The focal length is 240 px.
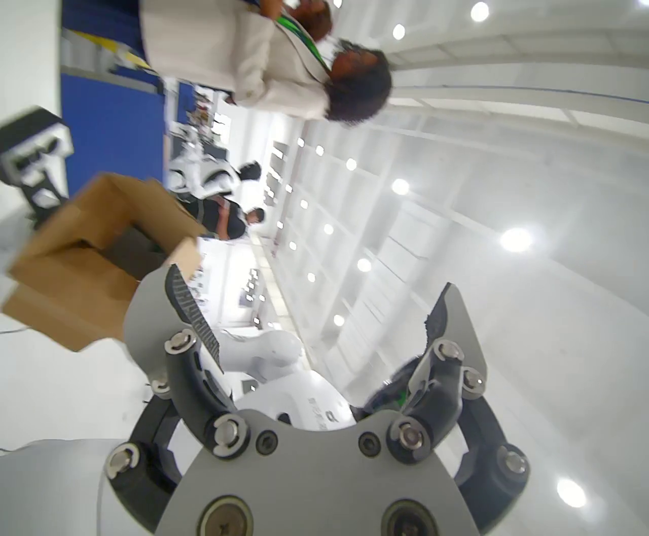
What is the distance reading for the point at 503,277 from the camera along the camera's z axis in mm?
3129

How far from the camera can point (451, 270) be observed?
3787 millimetres

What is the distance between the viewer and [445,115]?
12.535 feet

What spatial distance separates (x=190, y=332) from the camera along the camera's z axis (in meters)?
0.082

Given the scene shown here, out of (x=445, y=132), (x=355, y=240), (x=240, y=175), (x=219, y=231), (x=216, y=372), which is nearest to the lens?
(x=216, y=372)

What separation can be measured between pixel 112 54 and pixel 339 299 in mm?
5145

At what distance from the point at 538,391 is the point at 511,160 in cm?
293.0

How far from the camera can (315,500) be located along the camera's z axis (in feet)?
0.159

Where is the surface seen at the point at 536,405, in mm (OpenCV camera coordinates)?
(2530, 1496, 2586)

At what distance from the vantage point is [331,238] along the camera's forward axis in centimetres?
573.7

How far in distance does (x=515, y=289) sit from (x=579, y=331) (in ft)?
2.596

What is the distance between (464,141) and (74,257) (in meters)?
4.725

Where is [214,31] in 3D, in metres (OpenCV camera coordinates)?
(-0.298, -0.712, 0.660)

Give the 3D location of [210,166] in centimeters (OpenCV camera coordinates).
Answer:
(-97.8, -100.0, 221.8)

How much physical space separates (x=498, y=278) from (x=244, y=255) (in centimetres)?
581.0

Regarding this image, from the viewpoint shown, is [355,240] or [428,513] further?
[355,240]

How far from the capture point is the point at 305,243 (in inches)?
255.17

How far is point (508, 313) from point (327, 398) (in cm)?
355.3

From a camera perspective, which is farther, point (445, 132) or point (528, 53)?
point (445, 132)

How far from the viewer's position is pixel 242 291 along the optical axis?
704.3 centimetres

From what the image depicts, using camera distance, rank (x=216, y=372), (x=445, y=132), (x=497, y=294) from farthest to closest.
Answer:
(x=445, y=132), (x=497, y=294), (x=216, y=372)

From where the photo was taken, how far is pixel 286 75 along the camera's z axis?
2.721 ft
